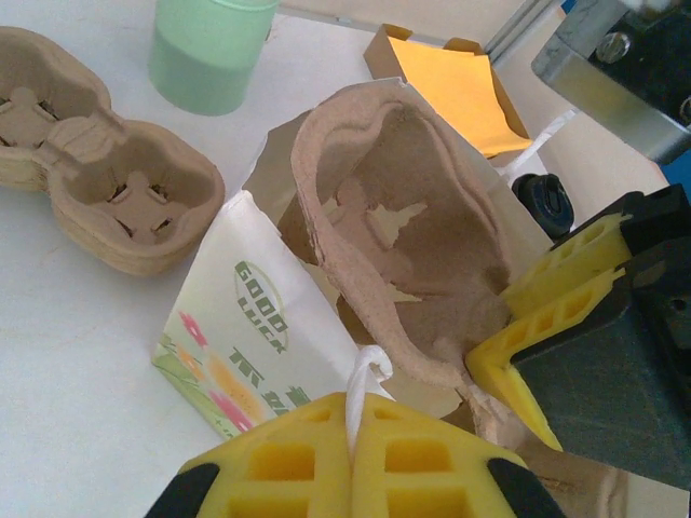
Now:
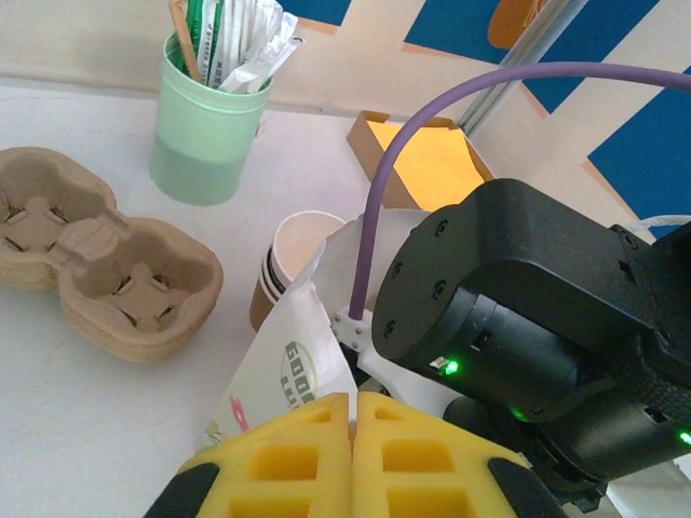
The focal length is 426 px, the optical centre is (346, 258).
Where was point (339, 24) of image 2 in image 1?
out of view
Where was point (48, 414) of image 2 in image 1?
[41, 318]
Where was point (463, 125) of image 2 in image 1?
[490, 51]
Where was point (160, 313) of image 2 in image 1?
[157, 225]
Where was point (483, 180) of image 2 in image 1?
[504, 116]
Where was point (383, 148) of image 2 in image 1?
[403, 69]
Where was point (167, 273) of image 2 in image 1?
[165, 184]
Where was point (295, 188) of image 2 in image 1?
[304, 105]
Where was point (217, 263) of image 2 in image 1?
[219, 178]
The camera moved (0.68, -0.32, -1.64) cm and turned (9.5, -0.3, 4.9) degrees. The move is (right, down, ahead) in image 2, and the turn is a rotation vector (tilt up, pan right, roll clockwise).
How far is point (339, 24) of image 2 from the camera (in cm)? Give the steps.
In image 1: out of view, so can't triangulate
Depth by eye ≈ 62.8 cm
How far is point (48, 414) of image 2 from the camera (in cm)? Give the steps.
In image 1: (41, 318)
Lens distortion: small
With the camera's turn undone = (41, 318) rotated by (-9.5, 0.3, -4.9) degrees = (41, 419)
Parallax in x = 41 - 48 = -7 px, too small to triangulate
Depth by eye ≈ 32.0 cm
